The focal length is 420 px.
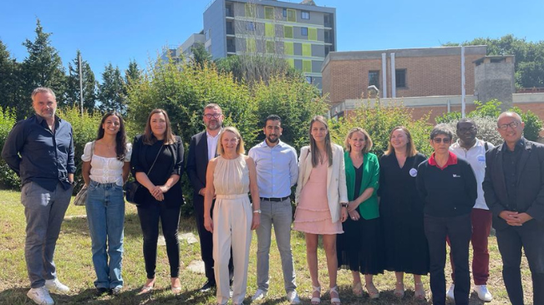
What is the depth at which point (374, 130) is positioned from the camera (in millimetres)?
9377

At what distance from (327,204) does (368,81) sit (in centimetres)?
2824

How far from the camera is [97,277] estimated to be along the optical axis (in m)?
4.92

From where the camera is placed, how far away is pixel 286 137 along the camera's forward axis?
34.2 feet

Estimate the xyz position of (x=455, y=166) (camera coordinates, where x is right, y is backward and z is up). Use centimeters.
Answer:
(191, -441, -15)

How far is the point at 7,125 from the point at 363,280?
13555 mm

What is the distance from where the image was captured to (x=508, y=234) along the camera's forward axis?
4.25 meters

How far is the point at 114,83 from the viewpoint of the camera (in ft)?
126

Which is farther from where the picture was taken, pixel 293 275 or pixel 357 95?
pixel 357 95

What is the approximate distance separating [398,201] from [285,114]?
577 centimetres

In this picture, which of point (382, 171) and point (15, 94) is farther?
point (15, 94)

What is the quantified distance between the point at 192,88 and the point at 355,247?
5315 mm

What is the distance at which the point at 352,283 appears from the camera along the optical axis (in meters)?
5.54

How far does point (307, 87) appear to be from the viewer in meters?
11.1

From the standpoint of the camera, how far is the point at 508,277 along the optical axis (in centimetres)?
430

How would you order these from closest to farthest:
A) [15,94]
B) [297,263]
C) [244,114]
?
[297,263] → [244,114] → [15,94]

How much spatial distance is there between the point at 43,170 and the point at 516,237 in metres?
5.03

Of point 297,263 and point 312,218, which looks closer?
point 312,218

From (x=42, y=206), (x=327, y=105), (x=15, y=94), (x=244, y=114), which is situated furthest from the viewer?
(x=15, y=94)

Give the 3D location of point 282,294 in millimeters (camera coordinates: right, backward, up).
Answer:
(122, -5125, -1729)

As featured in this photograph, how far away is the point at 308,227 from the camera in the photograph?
15.7ft

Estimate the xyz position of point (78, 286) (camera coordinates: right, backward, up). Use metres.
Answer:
(-2.41, -5.23, -1.66)

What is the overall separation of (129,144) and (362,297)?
11.1 ft
